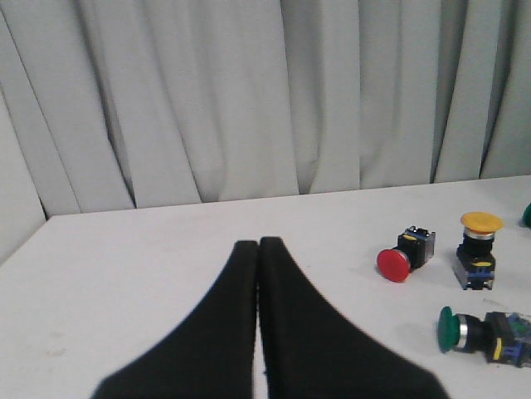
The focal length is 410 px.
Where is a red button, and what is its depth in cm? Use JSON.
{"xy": [392, 261], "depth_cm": 46.9}
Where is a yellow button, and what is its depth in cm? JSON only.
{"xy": [479, 222], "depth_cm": 44.2}
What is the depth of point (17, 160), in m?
0.648
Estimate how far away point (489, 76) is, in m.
0.614
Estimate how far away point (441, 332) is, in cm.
37.5
